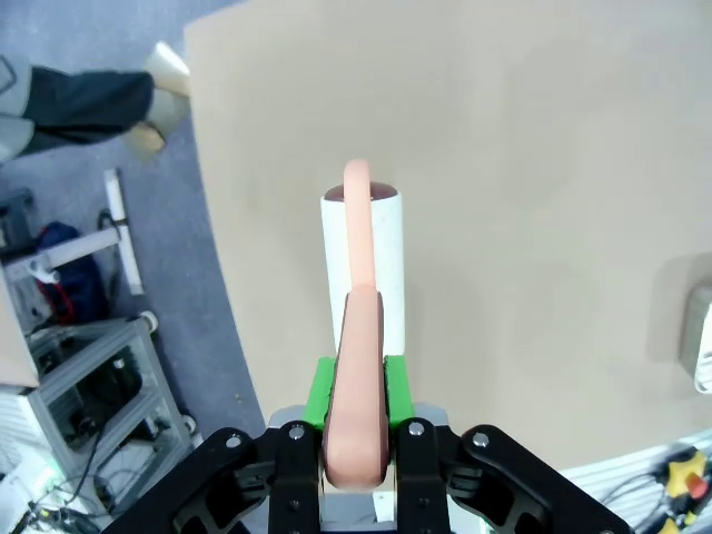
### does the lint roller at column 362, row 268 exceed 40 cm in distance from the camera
No.

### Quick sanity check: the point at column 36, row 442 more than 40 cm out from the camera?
Yes.

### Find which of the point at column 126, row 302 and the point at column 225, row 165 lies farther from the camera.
The point at column 126, row 302.

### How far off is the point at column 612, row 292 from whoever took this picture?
37.1 cm.

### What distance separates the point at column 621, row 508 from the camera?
61.5 cm.

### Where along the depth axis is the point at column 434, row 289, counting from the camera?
39.8 cm.

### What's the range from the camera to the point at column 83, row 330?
137.5 cm.

